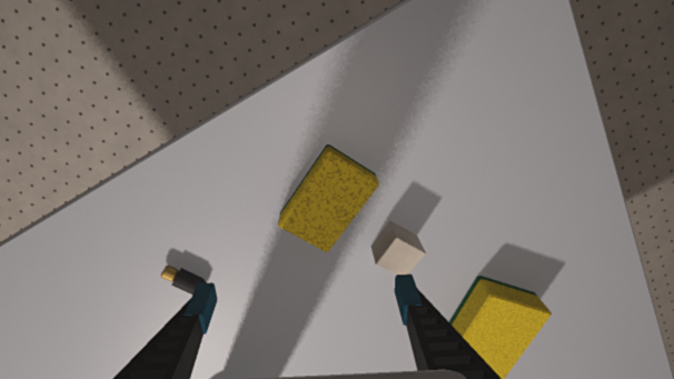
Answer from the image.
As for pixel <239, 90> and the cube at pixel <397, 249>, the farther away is pixel <239, 90>.
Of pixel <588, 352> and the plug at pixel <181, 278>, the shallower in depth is the plug at pixel <181, 278>.
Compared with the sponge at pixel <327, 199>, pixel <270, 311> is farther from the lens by 0.08 m.
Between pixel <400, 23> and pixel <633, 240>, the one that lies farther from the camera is pixel <633, 240>.
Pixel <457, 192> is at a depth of 0.38 m.
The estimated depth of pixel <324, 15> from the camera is 1.01 m.
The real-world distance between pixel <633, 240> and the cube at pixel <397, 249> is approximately 0.26 m.
